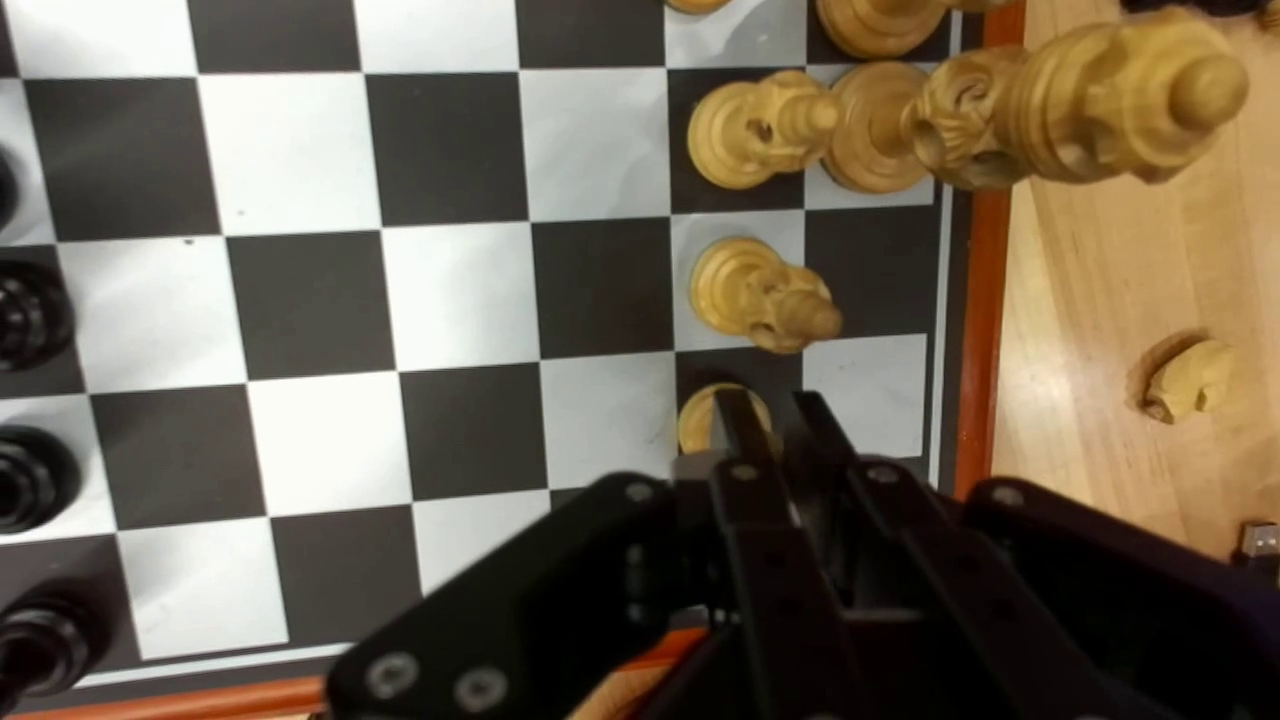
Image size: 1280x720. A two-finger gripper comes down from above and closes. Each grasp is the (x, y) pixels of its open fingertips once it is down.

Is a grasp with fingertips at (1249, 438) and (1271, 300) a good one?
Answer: No

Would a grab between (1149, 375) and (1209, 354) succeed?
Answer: No

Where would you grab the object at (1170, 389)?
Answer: [[1121, 378], [1238, 382]]

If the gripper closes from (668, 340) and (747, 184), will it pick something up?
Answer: No

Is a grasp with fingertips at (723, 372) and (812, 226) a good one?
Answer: Yes

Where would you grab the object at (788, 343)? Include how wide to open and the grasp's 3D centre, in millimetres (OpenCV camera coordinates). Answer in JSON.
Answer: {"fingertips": [[725, 360], [818, 244]], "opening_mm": 36, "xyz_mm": [32, -14, 182]}

